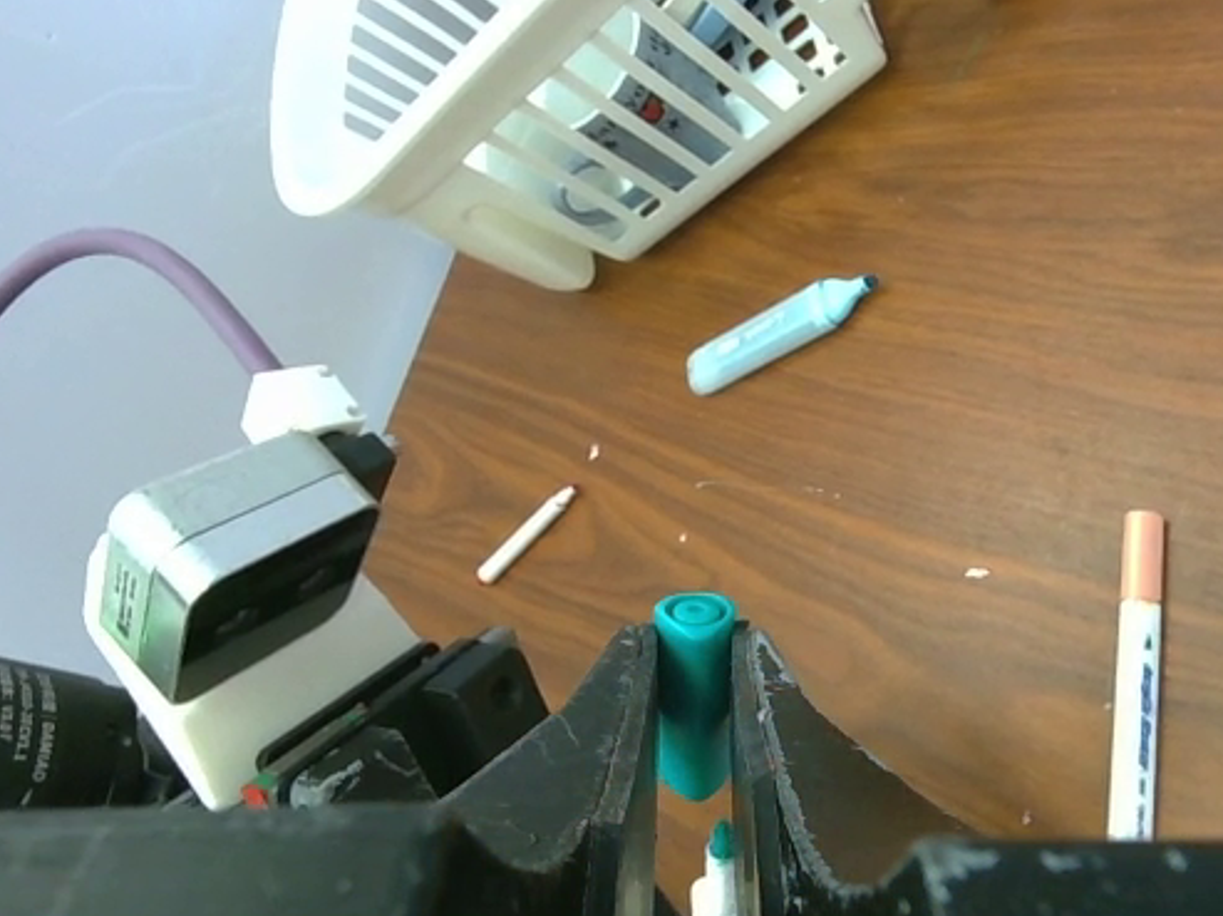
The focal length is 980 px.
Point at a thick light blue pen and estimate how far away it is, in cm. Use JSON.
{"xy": [809, 316], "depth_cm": 42.4}
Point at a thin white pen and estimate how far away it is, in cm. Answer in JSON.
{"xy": [522, 539], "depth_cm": 52.9}
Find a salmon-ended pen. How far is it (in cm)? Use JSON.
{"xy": [1134, 753], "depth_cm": 30.1}
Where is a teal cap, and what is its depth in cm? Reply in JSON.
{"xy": [693, 621], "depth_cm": 14.0}
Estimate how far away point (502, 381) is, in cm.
59.2
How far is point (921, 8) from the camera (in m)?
0.45
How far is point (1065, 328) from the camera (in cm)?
36.0
